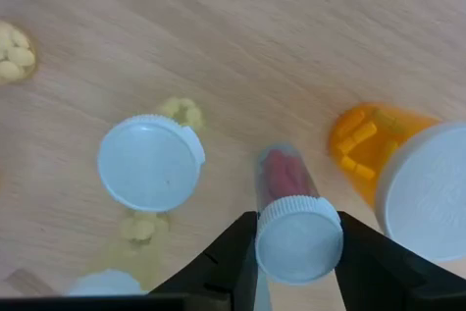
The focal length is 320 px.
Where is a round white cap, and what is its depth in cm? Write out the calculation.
Pixel: (300, 232)
Endpoints: (299, 196), (299, 284)
Span in pixels = 284 - 196 = 88 px
Actual span: about 2.6 cm
Depth = focal length * actual span / span in pixels = 320 * 2.6 / 88 = 9.5 cm
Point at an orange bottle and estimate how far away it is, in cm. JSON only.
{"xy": [373, 129], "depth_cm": 14.3}
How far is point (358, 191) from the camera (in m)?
0.161
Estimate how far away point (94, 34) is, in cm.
12.5
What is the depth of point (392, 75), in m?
0.145
